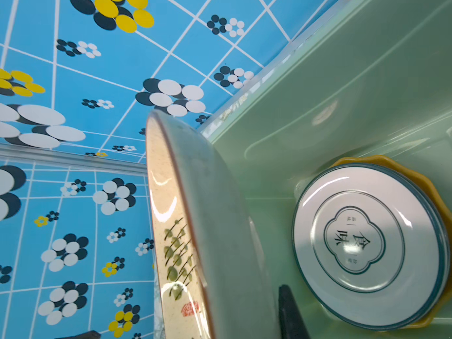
<question>how wide the white plate at (369, 236) is in mm? No need to be exact.</question>
<answer>Around 175 mm.</answer>
<question>Report the depth value at the white plate at (369, 236). Use mm. No need to be exact.</question>
<answer>Around 260 mm.</answer>
